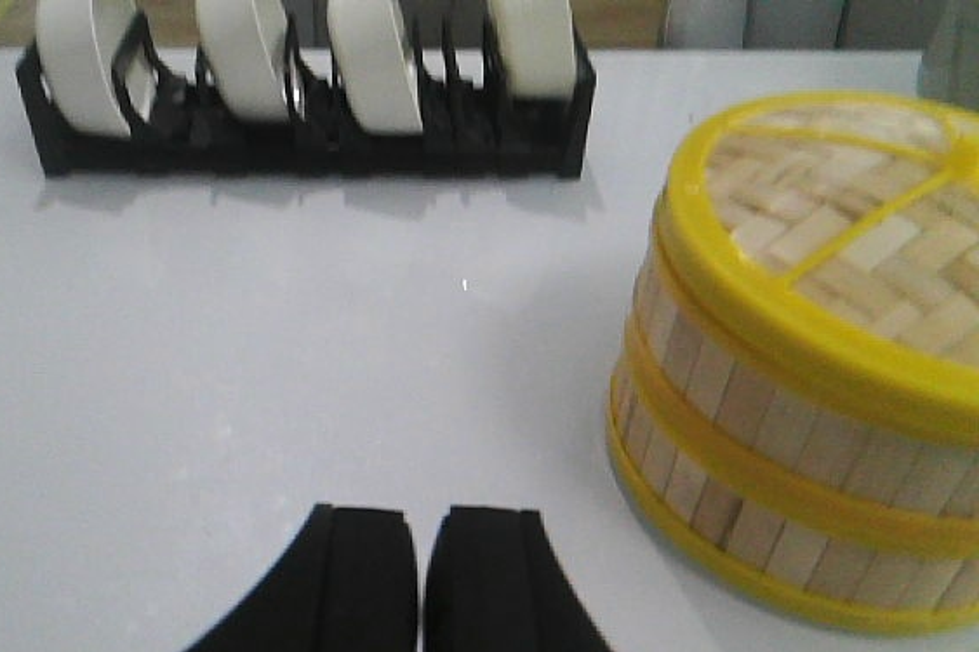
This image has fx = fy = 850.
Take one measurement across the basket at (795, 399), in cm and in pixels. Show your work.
Real size ≈ 24.7 cm
Opposite edges: (793, 96), (793, 611)
Size in the image = 611 - 96 = 515 px
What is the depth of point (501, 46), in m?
0.612
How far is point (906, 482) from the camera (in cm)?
32.1
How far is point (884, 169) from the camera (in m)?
0.358
